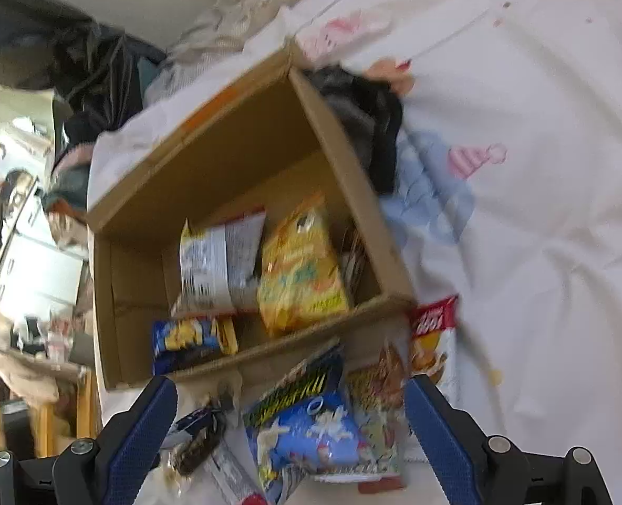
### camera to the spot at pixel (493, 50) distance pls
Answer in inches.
9 inches.

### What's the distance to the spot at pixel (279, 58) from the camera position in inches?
Roughly 14 inches from the viewpoint.

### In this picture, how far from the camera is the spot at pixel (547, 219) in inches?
About 7 inches.

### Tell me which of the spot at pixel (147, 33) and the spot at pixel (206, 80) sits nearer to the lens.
Should be the spot at pixel (206, 80).

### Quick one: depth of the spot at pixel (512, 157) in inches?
8 inches, roughly.

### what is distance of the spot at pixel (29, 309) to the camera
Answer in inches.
Estimated at 67 inches.

